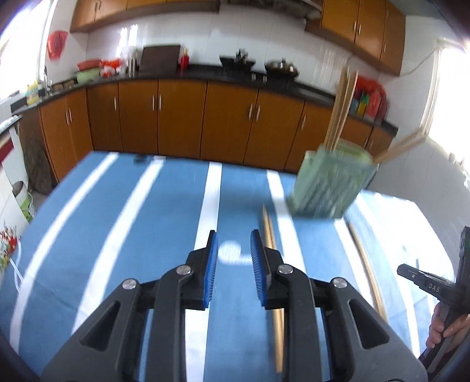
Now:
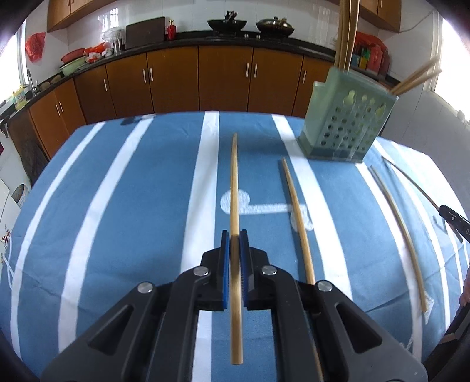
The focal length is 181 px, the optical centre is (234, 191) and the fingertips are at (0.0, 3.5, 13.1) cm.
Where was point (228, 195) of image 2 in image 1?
[224, 247]
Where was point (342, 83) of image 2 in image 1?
[327, 160]
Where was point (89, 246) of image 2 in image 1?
[108, 274]
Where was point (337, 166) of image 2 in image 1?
[317, 224]
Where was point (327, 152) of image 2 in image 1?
[309, 214]
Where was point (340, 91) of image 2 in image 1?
[325, 166]
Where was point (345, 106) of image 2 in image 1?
[328, 178]
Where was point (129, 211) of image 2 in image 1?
[143, 249]
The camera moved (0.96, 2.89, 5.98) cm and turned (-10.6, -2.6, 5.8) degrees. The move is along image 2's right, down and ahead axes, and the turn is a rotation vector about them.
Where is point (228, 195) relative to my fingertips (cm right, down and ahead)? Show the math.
Match in image 1: (224, 247)
Lens distortion: too large to triangulate
Estimated depth ≈ 20.4 cm
Right of the camera = (x − centre x) × depth ÷ focal length = (228 − 234) × 20.4 ÷ 181 = -0.7 cm
Down from the camera = (y − centre y) × depth ÷ focal length = (195 − 191) × 20.4 ÷ 181 = 0.5 cm
Offset = (right, down, depth) − fingertips = (-0.7, 0.5, 20.4) − (0.0, 3.5, 13.1) = (-0.7, -3.0, 7.3) cm
Would the fingertips close on that exact spot? no
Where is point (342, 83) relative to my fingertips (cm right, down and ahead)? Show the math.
Match in image 1: (327, 160)
Lens distortion: too large to triangulate
Estimated depth ≈ 16.1 cm
Right of the camera ≈ 13.1 cm
Down from the camera ≈ -13.1 cm
Offset = (right, down, depth) − fingertips = (13.1, -13.1, 16.1) − (0.0, 3.5, 13.1) = (13.1, -16.6, 3.0) cm
Would the fingertips close on that exact spot? no
